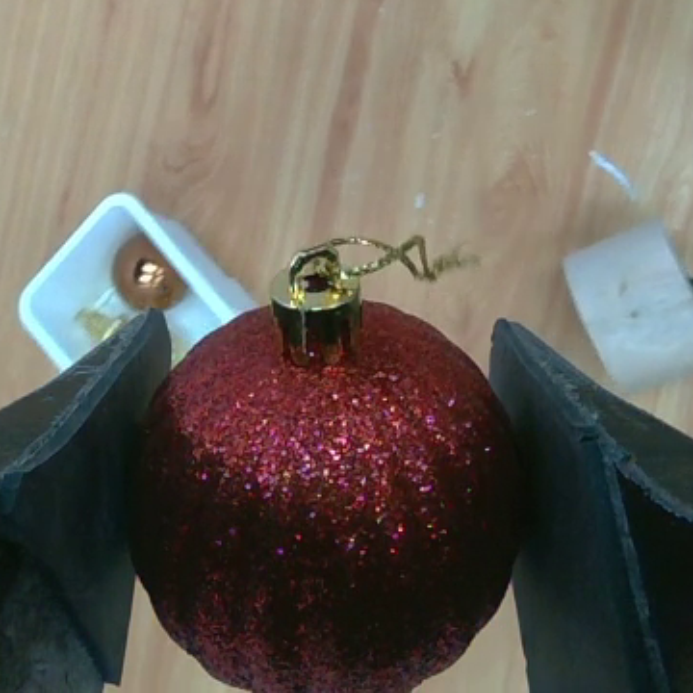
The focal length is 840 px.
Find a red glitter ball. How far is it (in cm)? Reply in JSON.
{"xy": [324, 511], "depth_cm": 9.7}
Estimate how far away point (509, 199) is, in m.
0.463
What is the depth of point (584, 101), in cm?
45.4
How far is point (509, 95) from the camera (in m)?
0.466
